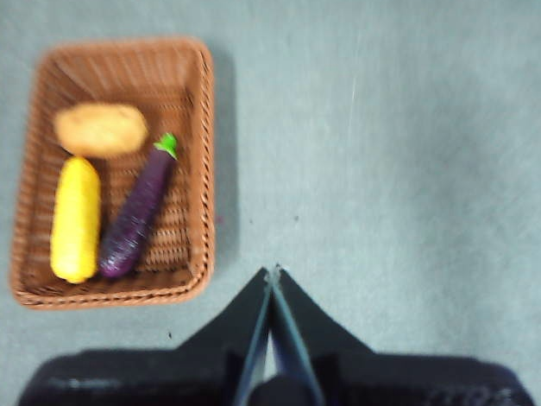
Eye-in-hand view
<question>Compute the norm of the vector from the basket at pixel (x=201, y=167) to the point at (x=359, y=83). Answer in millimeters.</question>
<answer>I'd say 244 mm.</answer>
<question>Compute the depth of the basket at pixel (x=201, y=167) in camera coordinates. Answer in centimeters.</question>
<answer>About 40.9 cm.</answer>
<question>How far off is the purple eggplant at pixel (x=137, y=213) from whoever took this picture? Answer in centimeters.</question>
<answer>41.0 cm, roughly.</answer>
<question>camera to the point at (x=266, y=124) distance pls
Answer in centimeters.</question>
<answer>Around 49.3 cm.</answer>
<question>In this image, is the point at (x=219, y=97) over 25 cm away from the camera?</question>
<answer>Yes.</answer>
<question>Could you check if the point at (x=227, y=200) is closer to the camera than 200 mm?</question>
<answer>No.</answer>
